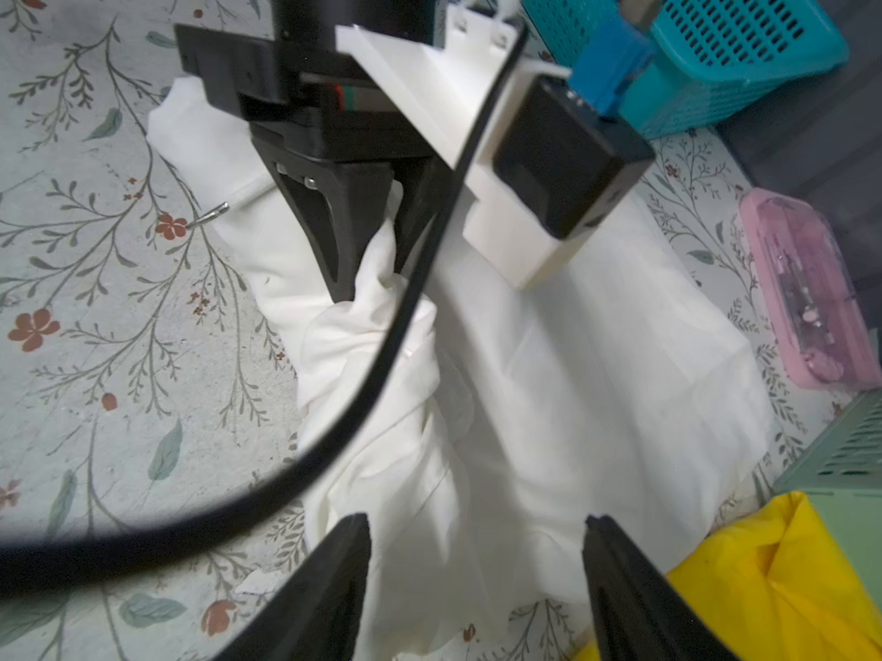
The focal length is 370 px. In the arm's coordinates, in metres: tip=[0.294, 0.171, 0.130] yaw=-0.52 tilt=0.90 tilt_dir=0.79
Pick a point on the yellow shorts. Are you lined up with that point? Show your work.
Yellow shorts: pixel (772, 585)
Going straight down, the gripper lands at: (449, 523)
Error right in the image: about 0.240 m
Error up in the image: about -0.042 m
Image right, in the arm's axes = (cos(yaw), sin(yaw)) = (cos(-0.52), sin(-0.52)) = (0.868, -0.497)
Image up, in the arm's axes = (-sin(yaw), cos(yaw)) = (0.497, 0.868)
Move = error right * image right + error up * image up = 0.240 * (0.868, -0.497) + (-0.042) * (0.497, 0.868) = (0.187, -0.156) m
Goal = tip + move = (0.294, 0.171) + (0.187, -0.156) = (0.481, 0.015) m
Length of the move = sqrt(0.187^2 + (-0.156)^2) = 0.244 m
Lined up (within 0.02 m)? 0.244 >= 0.02, so no
